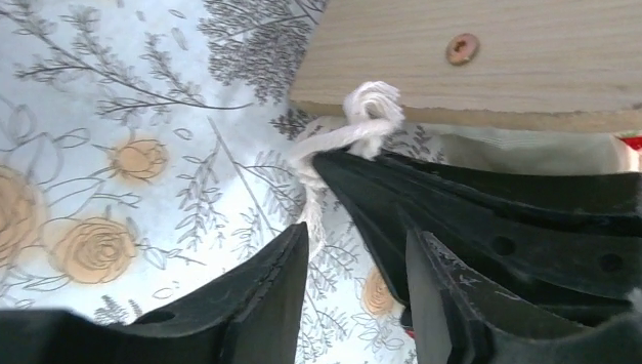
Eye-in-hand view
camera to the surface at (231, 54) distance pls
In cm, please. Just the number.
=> 20.3
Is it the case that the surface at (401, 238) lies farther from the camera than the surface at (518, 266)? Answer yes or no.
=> Yes
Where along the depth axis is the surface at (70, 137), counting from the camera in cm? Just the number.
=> 17.1
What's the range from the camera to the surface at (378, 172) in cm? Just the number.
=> 16.6
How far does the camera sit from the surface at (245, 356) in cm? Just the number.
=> 7.0
